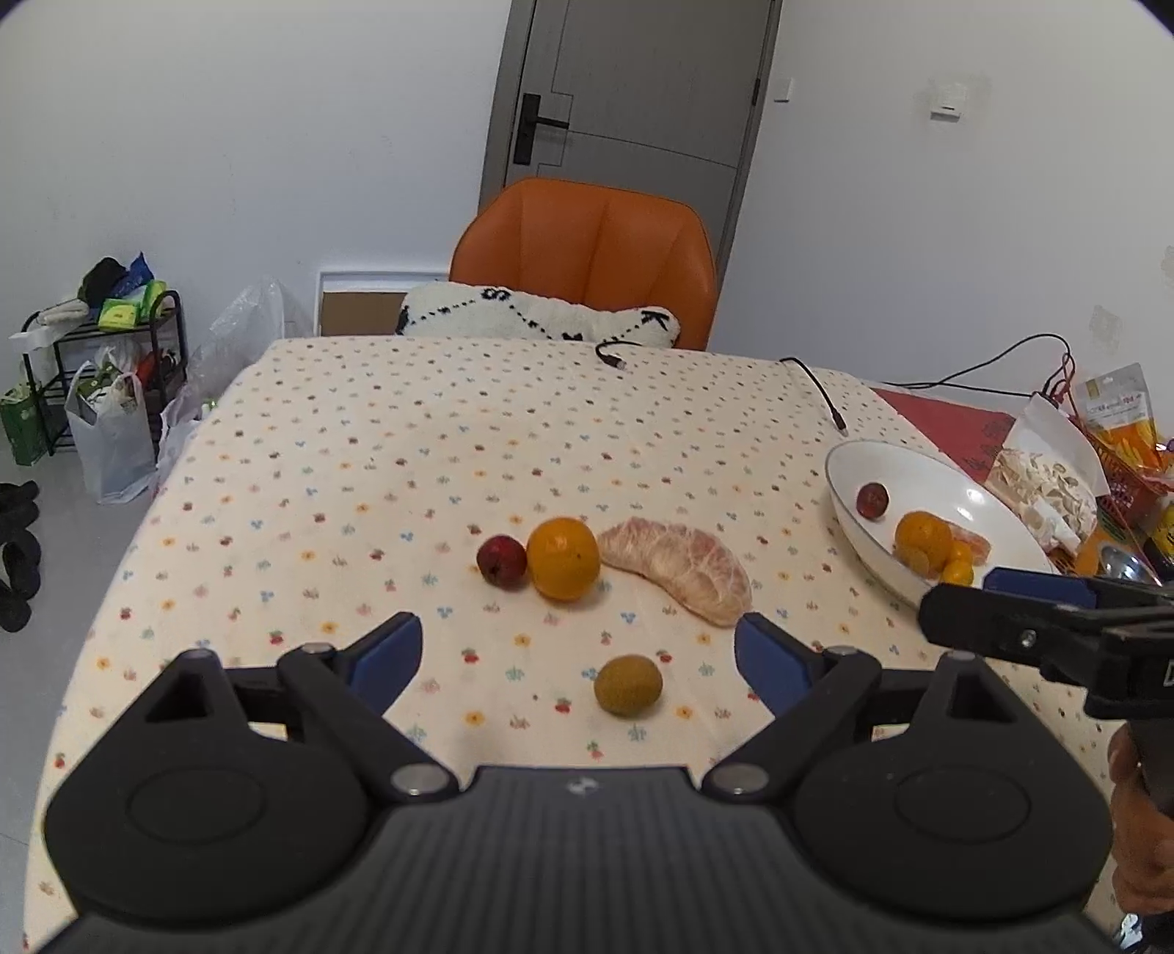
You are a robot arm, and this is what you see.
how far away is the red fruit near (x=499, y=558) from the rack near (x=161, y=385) 171.5 cm
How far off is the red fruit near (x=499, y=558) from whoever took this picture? 25.9 cm
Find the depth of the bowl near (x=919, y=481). 40.1 cm
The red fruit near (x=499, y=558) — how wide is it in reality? 2.4 cm
